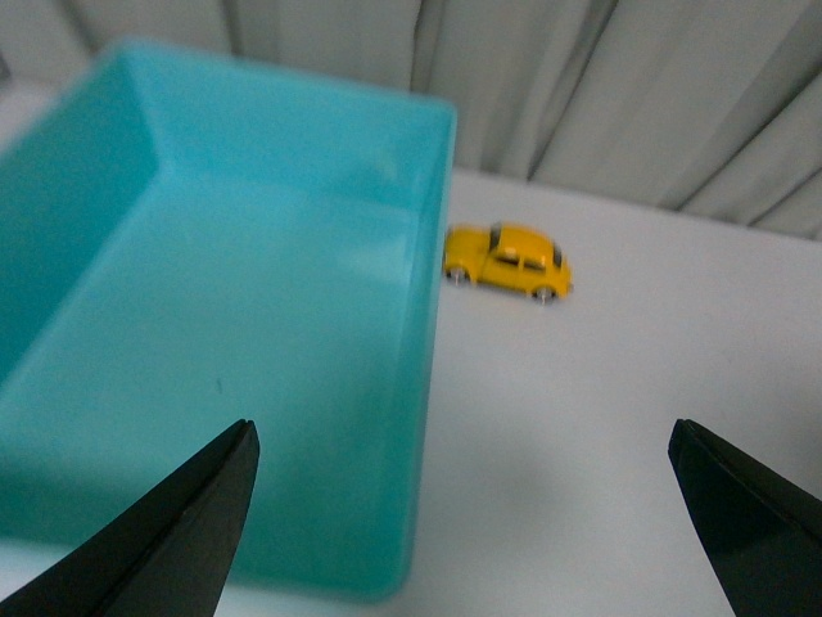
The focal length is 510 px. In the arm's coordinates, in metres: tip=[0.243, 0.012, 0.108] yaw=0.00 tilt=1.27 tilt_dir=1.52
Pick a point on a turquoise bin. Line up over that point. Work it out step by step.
Turquoise bin: pixel (266, 320)
Spot straight below the gripper: (373, 585)
Gap right in the image: about -0.074 m
Gap up in the image: about 0.182 m
Image right, in the arm's axes = (cos(yaw), sin(yaw)) = (cos(0.00), sin(0.00)) = (1.000, 0.000)
Image up, in the arm's axes = (-sin(yaw), cos(yaw)) = (0.000, 1.000)
Move = gap right * image right + gap up * image up = -0.074 * (1.000, 0.000) + 0.182 * (0.000, 1.000) = (-0.074, 0.182) m
Goal = tip + move = (0.243, 0.012) + (-0.074, 0.182) = (0.169, 0.194) m
Length of the move = sqrt((-0.074)^2 + 0.182^2) = 0.196 m
Already lined up (within 0.02 m)? 0.196 >= 0.02, so no
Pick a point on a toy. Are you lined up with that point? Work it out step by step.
Toy: pixel (506, 256)
Spot straight below the gripper: (373, 585)
Gap right in the image: about 0.092 m
Gap up in the image: about 0.239 m
Image right, in the arm's axes = (cos(yaw), sin(yaw)) = (cos(0.00), sin(0.00)) = (1.000, 0.000)
Image up, in the arm's axes = (-sin(yaw), cos(yaw)) = (0.000, 1.000)
Move = gap right * image right + gap up * image up = 0.092 * (1.000, 0.000) + 0.239 * (0.000, 1.000) = (0.092, 0.239) m
Goal = tip + move = (0.243, 0.012) + (0.092, 0.239) = (0.335, 0.251) m
Length of the move = sqrt(0.092^2 + 0.239^2) = 0.256 m
Lined up (within 0.02 m)? 0.256 >= 0.02, so no
